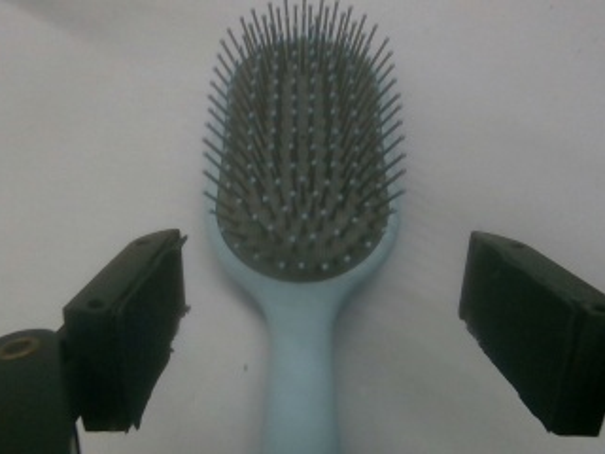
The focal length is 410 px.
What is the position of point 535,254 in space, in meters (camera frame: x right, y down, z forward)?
(0.048, 0.006, 0.086)

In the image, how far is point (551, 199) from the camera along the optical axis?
17.3cm

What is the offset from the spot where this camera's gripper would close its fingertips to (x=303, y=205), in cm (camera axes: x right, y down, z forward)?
(-0.4, -1.3, 2.0)

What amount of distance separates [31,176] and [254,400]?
0.450 feet

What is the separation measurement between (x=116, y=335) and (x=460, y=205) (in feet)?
0.482

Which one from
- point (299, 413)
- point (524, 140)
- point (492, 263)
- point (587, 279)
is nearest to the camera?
point (492, 263)

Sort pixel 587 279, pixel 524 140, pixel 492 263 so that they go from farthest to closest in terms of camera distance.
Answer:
pixel 524 140, pixel 587 279, pixel 492 263

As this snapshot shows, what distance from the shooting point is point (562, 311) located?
71mm

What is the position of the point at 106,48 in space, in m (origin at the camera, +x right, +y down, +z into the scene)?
(-0.099, -0.091, 0.203)

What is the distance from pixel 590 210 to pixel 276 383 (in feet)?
0.469

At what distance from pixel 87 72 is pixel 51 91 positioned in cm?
1.9

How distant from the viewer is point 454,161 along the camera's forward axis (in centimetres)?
18.0

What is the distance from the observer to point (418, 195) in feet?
0.570

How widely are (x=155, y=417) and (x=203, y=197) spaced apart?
0.280 ft

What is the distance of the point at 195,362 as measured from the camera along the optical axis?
0.149 metres

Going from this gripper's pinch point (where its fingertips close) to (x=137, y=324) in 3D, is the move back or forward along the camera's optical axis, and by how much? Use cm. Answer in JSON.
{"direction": "back", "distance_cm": 4.5}

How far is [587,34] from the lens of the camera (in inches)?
8.03

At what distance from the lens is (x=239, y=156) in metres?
0.148

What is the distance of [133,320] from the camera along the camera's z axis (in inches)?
2.62

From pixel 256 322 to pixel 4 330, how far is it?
98mm

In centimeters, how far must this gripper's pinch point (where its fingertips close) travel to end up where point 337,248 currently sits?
2.8

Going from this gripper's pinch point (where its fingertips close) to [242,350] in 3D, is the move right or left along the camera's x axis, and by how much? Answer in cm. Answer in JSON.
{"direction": "left", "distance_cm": 2.6}

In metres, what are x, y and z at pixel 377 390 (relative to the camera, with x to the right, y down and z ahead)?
(0.026, 0.058, 0.145)

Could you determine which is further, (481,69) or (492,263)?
(481,69)

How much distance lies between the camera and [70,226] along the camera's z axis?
16.8 cm

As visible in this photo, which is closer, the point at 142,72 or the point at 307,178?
the point at 307,178

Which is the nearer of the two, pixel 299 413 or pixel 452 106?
pixel 299 413
